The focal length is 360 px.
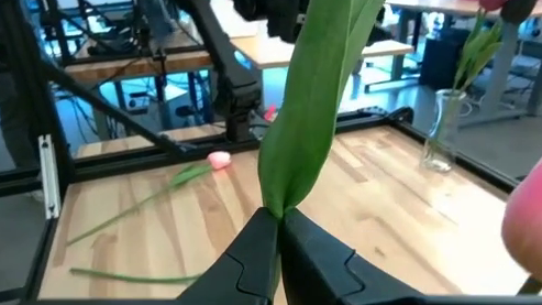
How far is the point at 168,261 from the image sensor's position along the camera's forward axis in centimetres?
48.6

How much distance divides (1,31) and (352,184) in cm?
63.0

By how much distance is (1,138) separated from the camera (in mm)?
2872

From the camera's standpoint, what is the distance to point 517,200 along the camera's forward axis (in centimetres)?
11.5

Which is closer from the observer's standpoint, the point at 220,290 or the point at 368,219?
the point at 220,290

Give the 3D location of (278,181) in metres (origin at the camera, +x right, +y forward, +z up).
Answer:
(0.002, 0.107, -0.009)

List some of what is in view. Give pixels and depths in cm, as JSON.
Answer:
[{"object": "broad green leaf", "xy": [285, 191], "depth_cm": 10.7}]

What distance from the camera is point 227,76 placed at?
71.2cm

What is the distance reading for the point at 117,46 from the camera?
5.579 feet

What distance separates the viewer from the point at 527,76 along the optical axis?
291.4 cm

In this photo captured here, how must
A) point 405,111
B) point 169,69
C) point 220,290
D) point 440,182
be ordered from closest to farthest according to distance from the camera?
point 220,290 → point 440,182 → point 405,111 → point 169,69

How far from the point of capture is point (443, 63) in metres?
3.450

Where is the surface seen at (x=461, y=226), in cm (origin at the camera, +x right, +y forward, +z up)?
(28.3, 54.5, -11.0)

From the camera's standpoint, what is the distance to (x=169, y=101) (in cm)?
287.1

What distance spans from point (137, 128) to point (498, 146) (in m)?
2.615

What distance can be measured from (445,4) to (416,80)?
3.735ft

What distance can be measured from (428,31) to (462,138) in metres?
1.891

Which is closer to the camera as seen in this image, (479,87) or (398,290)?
(398,290)
